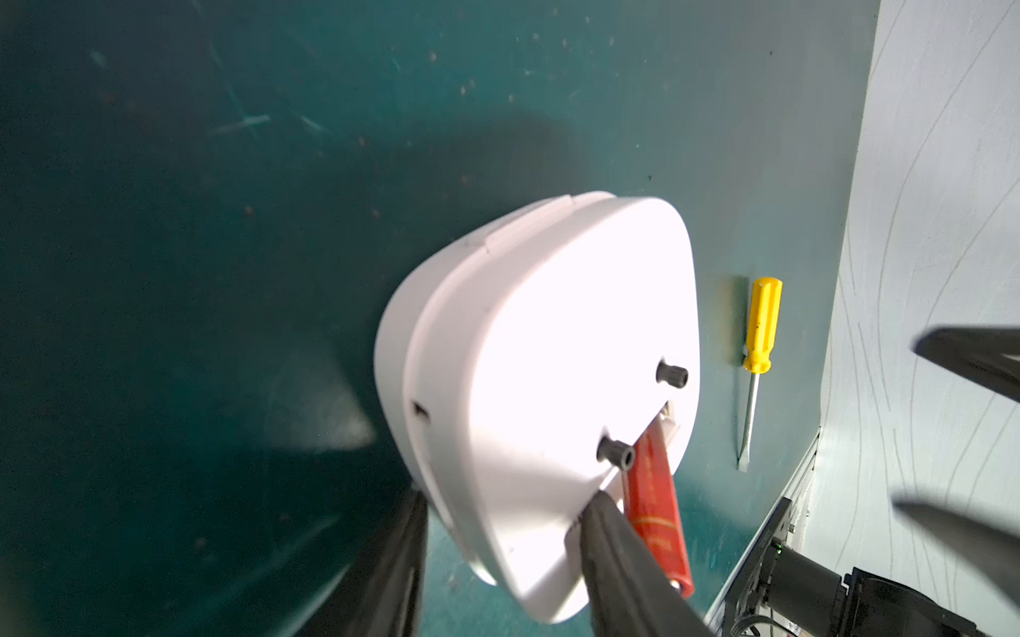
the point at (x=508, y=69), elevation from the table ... 0 inches
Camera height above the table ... 3 inches
